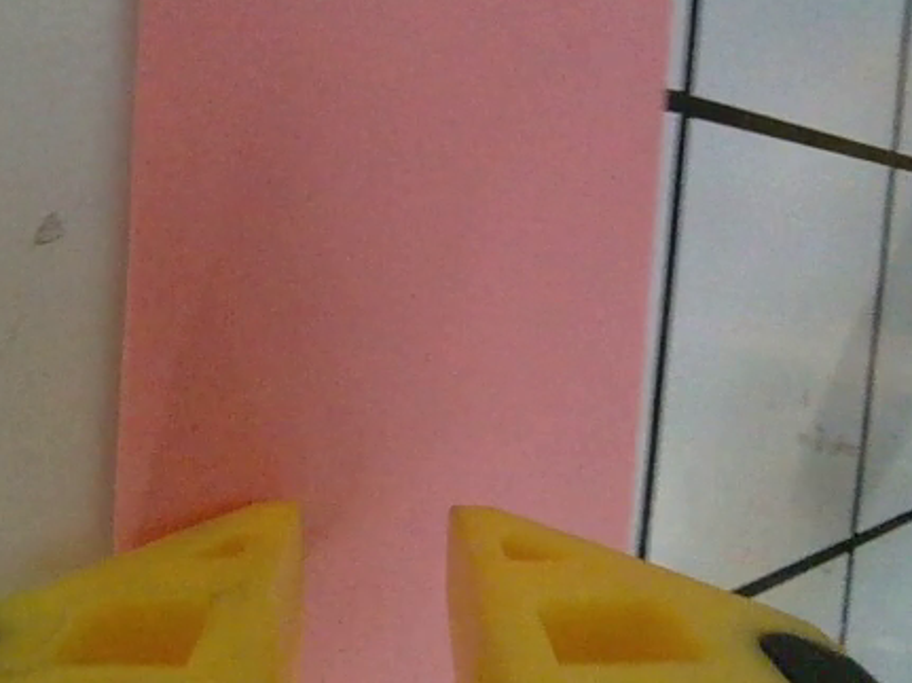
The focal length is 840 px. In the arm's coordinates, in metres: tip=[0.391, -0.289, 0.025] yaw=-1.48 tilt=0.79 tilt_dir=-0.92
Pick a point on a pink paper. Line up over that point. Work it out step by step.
Pink paper: pixel (398, 119)
Where the gripper would land: (304, 509)
Offset right in the picture: about 0.014 m
Offset up in the picture: about 0.048 m
Picture right, in the arm's axes = (cos(yaw), sin(yaw)) = (cos(-1.48), sin(-1.48)) = (0.091, -0.996)
Picture up, in the arm's axes = (-sin(yaw), cos(yaw)) = (0.996, 0.091)
Move = offset right * picture right + offset up * picture up = 0.014 * (0.091, -0.996) + 0.048 * (0.996, 0.091) = (0.049, -0.010) m
Target = tip + move = (0.391, -0.289) + (0.049, -0.010) = (0.440, -0.299) m
Distance to move = sqrt(0.049^2 + (-0.010)^2) = 0.050 m
Already lined up (within 0.02 m)? 0.050 >= 0.02, so no
